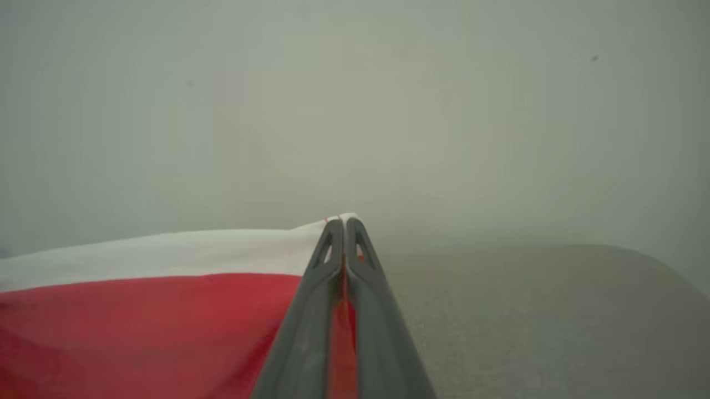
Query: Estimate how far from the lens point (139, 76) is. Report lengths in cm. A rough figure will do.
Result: 42 cm
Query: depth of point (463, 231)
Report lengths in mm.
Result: 468 mm
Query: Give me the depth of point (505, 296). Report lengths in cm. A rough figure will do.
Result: 30 cm
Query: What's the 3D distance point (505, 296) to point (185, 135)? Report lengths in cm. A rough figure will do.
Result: 52 cm
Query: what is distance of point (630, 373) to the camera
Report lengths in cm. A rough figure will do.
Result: 21 cm
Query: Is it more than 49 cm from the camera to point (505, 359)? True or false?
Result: false
